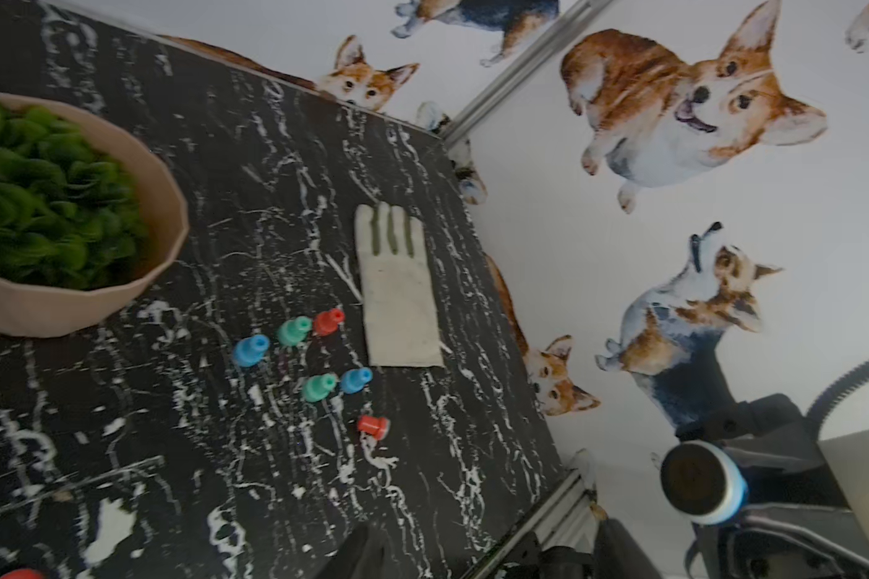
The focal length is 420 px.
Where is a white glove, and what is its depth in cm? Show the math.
Location: (396, 292)
Opposite edges: (385, 202), (407, 366)
Size in pixels = √((407 − 385)² + (366 − 202)²) = 165 px
Physical size ≈ 24.4 cm
Depth = focal length × physical size / size in pixels = 420 × 24.4 / 165 = 62.1 cm
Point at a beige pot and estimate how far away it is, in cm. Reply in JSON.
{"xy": [39, 313], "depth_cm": 27.1}
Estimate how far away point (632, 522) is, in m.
0.78
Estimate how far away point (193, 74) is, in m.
0.50
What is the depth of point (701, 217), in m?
0.67
